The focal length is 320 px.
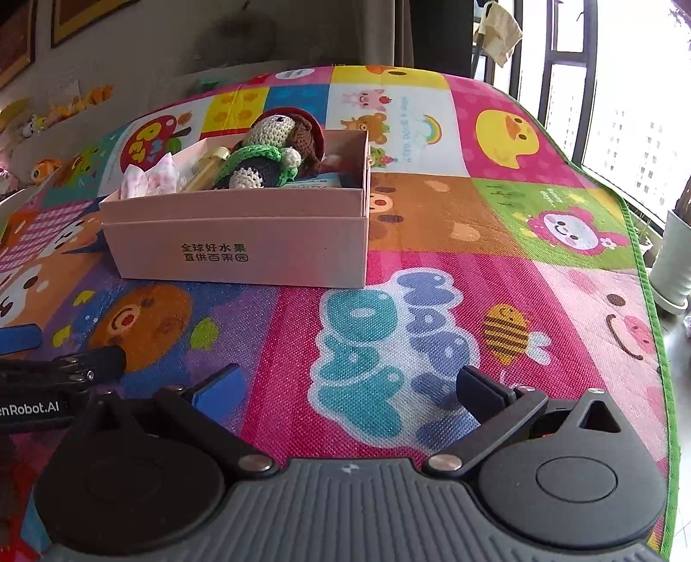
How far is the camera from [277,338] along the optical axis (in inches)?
6.89

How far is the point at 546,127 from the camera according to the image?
7.652ft

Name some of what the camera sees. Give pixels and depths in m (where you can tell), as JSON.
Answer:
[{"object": "pink cardboard box", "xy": [242, 255], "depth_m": 0.196}, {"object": "crocheted doll", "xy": [268, 151], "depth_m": 0.201}, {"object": "white pot", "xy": [674, 268]}, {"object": "mat", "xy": [432, 303], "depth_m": 0.200}, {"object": "yellowish bottle", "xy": [212, 167]}, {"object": "pink-white cloth", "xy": [151, 177], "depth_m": 0.204}]

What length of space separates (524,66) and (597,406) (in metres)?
3.81

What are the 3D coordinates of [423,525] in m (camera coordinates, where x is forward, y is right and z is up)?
(0.040, 0.011, -0.036)

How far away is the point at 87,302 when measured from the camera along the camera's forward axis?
0.635 feet

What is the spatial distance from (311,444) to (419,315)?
0.331 feet

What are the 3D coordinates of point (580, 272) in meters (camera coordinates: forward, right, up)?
(0.237, 0.207, 0.018)

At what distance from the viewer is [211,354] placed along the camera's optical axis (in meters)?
0.16

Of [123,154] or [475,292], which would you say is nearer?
[475,292]

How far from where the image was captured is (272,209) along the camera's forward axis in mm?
177

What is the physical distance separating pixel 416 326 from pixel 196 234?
147 mm

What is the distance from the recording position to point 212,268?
203mm

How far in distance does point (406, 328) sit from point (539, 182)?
35.7 cm

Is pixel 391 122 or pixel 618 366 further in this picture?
pixel 391 122

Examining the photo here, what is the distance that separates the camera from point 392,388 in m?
0.15

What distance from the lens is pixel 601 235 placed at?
28.2cm

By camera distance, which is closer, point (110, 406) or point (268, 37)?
point (110, 406)
